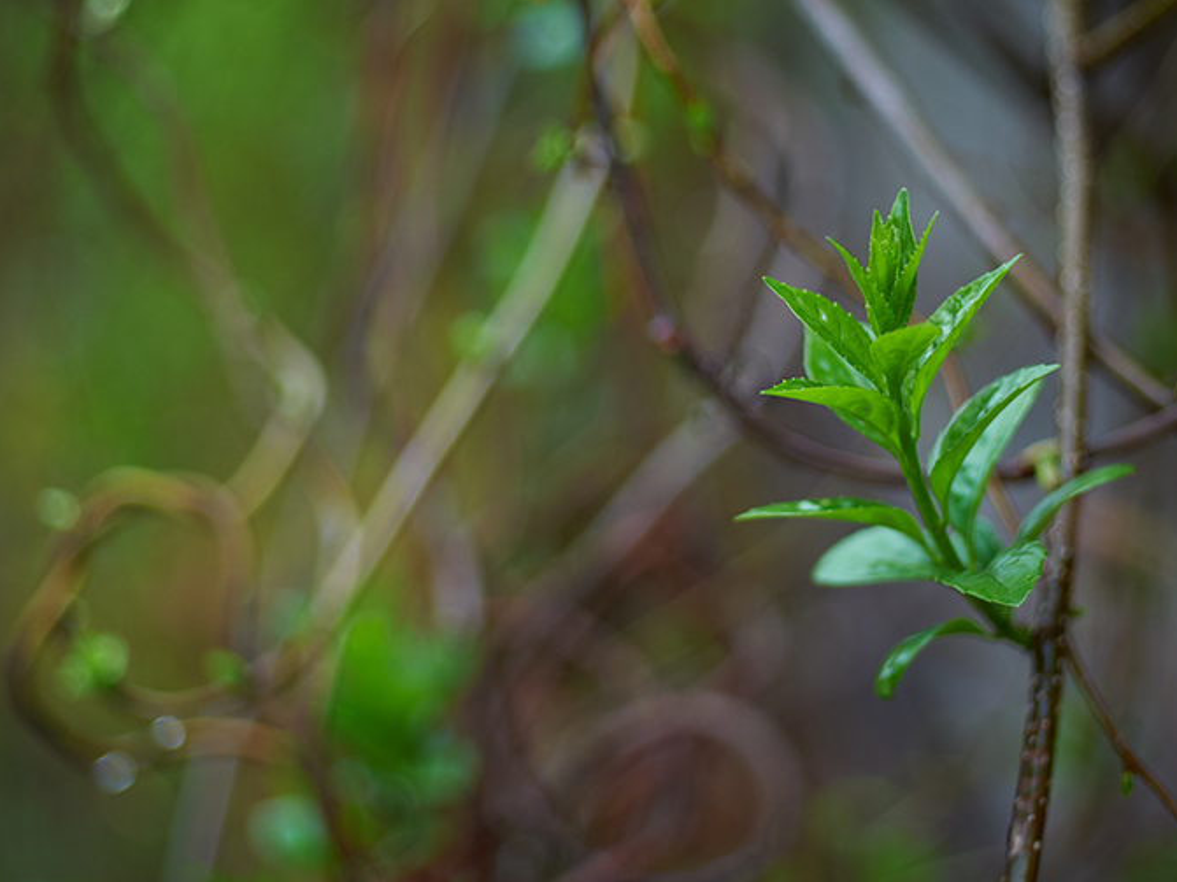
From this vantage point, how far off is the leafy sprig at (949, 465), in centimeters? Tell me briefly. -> In camera coordinates, the leafy sprig at (949, 465) has a depth of 19.9 cm.
